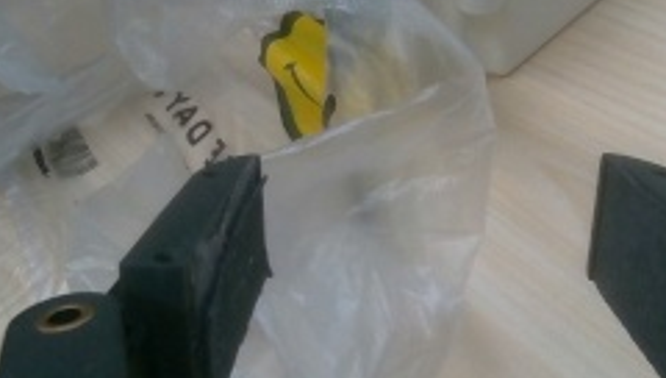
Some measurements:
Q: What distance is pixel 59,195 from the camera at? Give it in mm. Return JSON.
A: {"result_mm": 300}
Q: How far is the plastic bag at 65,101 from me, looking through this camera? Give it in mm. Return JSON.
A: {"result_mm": 314}
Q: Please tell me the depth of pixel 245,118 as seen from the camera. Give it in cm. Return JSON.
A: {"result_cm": 30.7}
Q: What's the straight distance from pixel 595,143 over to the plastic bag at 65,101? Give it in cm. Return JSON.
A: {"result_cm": 25.8}
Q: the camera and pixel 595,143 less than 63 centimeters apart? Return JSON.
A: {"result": true}
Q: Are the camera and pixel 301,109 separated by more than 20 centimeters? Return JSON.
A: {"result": true}
